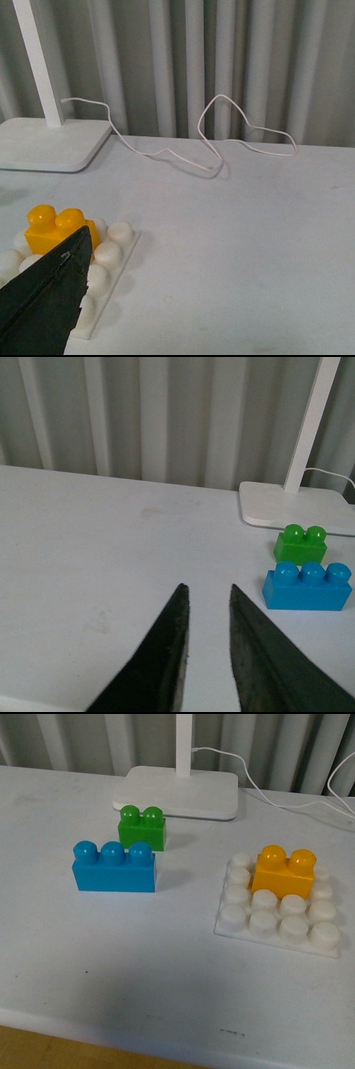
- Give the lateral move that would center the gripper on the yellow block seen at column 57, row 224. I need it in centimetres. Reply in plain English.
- 14 cm left to line up with the yellow block seen at column 57, row 224.
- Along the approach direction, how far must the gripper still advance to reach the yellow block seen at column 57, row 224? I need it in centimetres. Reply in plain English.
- I'd say 16 cm.
